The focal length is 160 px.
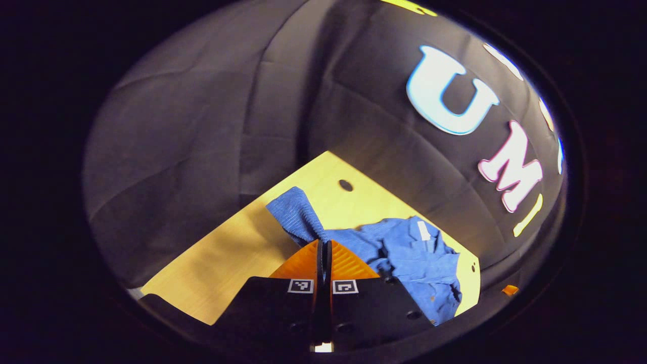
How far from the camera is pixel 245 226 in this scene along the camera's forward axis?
0.950 feet

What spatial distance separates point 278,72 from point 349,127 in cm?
34.3

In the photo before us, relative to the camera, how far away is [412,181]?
1.726 feet

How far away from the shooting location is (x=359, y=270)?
0.303ft

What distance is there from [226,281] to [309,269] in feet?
0.738

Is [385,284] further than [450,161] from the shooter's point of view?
No

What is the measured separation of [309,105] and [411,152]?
401 millimetres

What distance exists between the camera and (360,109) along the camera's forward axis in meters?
0.459

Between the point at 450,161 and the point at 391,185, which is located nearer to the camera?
the point at 450,161

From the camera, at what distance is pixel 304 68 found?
42.1 centimetres

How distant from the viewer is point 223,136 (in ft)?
1.492

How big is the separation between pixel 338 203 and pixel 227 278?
0.361m

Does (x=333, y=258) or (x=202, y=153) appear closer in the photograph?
(x=333, y=258)

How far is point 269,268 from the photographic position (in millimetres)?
249

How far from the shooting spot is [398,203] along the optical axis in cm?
58.0

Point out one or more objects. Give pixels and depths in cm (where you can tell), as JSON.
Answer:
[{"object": "pale wood bench", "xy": [242, 247], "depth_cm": 25.7}, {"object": "garment", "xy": [404, 253]}]

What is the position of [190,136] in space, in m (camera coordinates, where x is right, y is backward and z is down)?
(-0.402, -0.341, -0.173)

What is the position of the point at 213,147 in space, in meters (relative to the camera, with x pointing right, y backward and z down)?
(-0.372, -0.441, -0.149)
